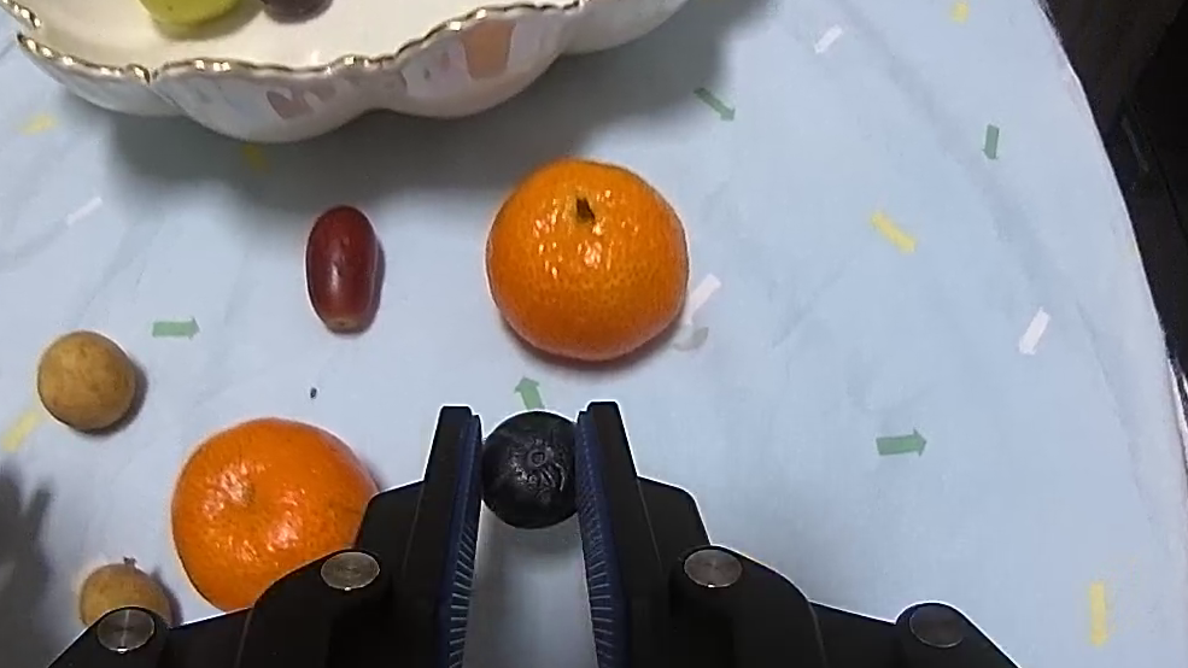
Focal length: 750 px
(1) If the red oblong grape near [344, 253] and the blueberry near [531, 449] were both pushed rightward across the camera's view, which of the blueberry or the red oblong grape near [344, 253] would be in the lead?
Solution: the blueberry
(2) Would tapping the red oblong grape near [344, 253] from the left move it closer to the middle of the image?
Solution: yes
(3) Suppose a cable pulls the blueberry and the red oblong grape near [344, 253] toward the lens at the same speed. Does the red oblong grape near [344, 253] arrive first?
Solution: no
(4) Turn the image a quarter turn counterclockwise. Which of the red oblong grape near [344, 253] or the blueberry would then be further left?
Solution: the red oblong grape
